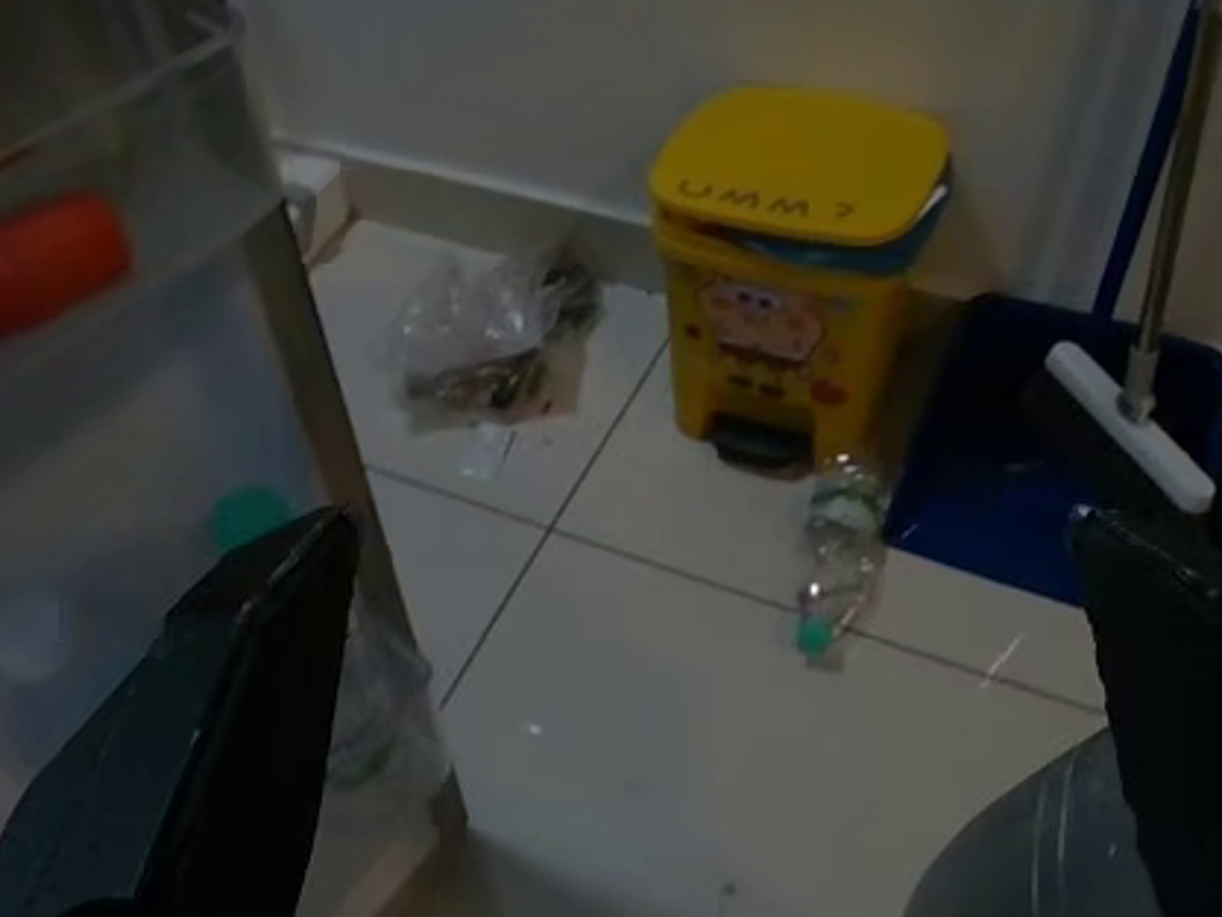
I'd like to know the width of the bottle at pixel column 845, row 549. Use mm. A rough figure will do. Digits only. 63
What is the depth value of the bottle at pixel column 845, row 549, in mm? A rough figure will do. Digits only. 1037
